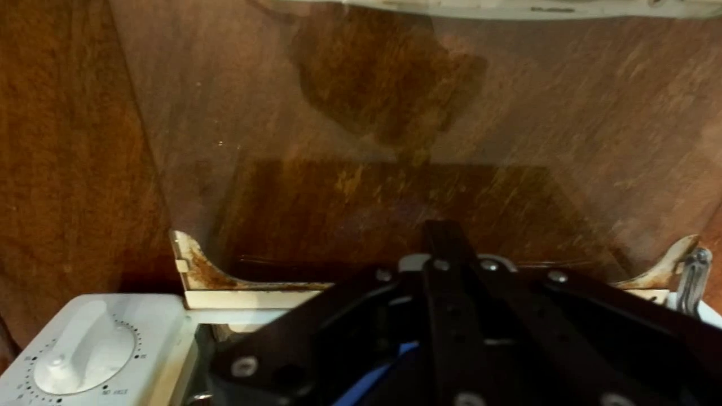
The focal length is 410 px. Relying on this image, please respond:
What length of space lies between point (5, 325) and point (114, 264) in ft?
0.305

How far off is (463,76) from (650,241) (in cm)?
16.7

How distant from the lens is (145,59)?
0.185 metres

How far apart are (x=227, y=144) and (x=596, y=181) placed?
20.2 centimetres

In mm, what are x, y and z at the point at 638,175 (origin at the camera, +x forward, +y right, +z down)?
(232, 154, -16)

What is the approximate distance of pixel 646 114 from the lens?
0.702 ft

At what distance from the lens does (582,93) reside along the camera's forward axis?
20.6 centimetres

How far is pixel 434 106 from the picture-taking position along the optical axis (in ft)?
0.670

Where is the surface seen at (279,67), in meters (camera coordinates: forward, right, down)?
(0.190, -0.039, -0.063)

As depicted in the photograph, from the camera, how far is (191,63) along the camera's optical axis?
0.187m

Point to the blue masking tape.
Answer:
(365, 385)

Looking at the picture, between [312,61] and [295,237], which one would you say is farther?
[295,237]

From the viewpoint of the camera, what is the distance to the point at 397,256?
9.89 inches

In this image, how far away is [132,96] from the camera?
0.634ft

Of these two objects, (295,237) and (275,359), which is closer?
(275,359)

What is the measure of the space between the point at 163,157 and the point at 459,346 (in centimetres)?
18.1

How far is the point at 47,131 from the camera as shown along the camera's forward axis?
0.199 metres

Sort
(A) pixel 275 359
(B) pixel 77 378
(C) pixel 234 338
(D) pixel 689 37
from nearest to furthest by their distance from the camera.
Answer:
(A) pixel 275 359 → (B) pixel 77 378 → (D) pixel 689 37 → (C) pixel 234 338
